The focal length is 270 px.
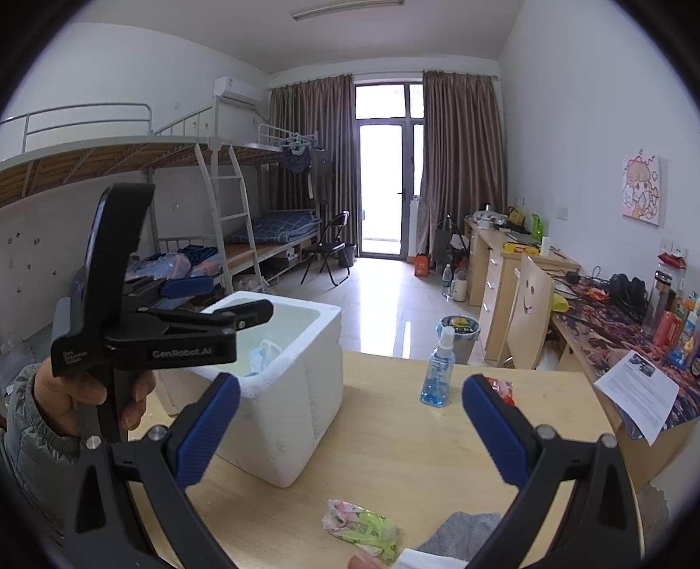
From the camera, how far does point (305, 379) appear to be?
25.0cm

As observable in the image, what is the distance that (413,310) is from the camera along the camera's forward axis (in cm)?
236.8

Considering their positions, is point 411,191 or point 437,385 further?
point 411,191

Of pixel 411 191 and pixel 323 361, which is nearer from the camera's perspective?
pixel 323 361

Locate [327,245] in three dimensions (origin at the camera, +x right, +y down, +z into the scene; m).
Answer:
(-0.254, -0.583, 2.937)

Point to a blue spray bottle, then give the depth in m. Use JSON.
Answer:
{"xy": [439, 372], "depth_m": 0.360}

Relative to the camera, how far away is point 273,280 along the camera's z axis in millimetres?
2951

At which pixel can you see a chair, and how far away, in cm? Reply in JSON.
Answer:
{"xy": [531, 315], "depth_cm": 77.6}

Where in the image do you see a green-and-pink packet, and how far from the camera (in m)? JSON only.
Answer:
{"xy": [361, 527], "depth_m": 0.188}

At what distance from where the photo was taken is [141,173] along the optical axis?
1.746 metres

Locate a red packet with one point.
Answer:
[501,389]

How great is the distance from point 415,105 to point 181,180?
310.1 cm

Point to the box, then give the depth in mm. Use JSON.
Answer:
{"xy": [297, 394], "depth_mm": 238}

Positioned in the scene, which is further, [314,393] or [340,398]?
[340,398]

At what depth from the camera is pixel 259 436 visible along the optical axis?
206 mm

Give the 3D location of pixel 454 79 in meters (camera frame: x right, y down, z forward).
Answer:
(1.367, -2.859, 2.432)

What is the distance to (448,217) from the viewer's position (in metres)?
2.953

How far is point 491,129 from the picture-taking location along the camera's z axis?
256.8 centimetres

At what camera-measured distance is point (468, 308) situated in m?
2.358

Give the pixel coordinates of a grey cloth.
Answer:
(463, 534)

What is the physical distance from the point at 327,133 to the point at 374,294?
7.745ft

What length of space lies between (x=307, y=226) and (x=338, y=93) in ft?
6.563

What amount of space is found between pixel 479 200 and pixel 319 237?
2.219 meters
